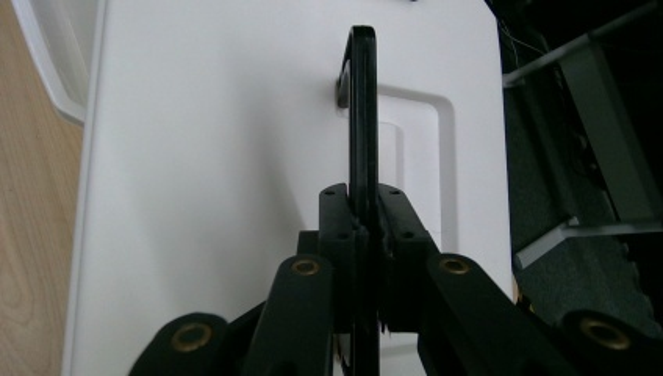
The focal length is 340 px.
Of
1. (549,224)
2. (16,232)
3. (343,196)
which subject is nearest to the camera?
(343,196)

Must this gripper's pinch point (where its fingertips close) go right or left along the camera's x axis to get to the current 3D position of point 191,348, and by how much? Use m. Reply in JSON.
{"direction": "left", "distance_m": 0.031}

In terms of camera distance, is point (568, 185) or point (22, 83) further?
point (568, 185)

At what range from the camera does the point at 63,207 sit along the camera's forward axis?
0.829ft

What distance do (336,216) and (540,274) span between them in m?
1.654

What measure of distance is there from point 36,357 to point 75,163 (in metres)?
0.139

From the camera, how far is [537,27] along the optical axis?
1.636m

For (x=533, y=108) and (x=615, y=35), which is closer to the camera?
(x=615, y=35)

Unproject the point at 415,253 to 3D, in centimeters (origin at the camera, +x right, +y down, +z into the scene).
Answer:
(1.9, 1.4, 7.6)

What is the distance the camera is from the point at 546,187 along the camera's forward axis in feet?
5.105

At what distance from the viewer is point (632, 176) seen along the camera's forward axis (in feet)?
4.284

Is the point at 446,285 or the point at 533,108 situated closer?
the point at 446,285

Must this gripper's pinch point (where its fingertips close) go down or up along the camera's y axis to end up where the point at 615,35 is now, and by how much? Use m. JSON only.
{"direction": "up", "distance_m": 0.571}

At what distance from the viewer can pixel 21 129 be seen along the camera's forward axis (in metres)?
0.250

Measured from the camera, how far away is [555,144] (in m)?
1.648

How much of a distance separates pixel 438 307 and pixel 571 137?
2.077 m

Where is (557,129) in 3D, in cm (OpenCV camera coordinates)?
(113.3, -29.7, 167.9)

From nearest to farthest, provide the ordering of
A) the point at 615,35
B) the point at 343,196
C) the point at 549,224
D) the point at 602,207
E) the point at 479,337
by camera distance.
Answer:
the point at 479,337
the point at 343,196
the point at 615,35
the point at 549,224
the point at 602,207

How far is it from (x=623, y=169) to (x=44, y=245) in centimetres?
174.0

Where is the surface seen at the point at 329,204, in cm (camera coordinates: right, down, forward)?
(0.0, 0.4, 9.7)

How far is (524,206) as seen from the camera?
1.459 metres

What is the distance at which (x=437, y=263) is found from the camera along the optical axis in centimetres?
7.3

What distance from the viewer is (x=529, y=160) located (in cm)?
152.9

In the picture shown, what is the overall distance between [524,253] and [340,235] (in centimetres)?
154.6

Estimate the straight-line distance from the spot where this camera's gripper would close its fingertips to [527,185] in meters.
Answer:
1.631

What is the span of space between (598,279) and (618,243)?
0.293 metres

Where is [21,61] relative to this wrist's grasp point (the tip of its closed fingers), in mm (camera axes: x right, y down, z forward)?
(-244, -105, 144)
